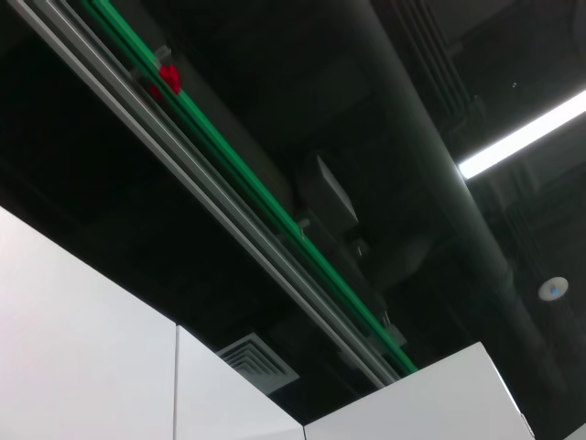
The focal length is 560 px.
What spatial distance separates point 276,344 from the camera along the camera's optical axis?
2.957 m

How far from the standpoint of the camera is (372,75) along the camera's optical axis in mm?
2369

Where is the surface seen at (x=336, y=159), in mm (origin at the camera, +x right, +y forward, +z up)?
(229, 2588, 298)

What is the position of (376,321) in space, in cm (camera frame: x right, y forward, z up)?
(46.9, 292.6, -51.5)

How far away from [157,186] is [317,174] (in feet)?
2.340

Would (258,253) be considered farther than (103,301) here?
Yes

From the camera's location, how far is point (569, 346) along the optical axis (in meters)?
3.936

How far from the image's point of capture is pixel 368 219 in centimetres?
283.7

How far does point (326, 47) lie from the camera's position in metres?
2.276

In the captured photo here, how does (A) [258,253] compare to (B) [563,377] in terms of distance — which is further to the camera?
(B) [563,377]

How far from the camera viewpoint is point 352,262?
2897mm

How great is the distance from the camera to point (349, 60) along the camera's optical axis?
2.323m

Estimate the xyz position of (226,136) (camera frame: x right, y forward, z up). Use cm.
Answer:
(-25.9, 238.4, 37.3)

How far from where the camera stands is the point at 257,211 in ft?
8.098

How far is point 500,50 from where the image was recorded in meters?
2.514

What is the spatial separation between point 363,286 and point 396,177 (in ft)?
2.103

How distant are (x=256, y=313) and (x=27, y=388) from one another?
2.239 m

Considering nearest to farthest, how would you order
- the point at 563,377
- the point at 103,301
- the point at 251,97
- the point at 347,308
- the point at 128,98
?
the point at 103,301 < the point at 128,98 < the point at 251,97 < the point at 347,308 < the point at 563,377

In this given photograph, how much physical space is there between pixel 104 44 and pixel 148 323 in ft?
4.901

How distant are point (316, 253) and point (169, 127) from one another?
0.900 m

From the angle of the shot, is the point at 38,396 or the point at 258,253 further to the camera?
the point at 258,253

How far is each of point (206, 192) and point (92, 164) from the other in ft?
1.482

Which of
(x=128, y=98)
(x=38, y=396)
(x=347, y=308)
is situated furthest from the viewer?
(x=347, y=308)
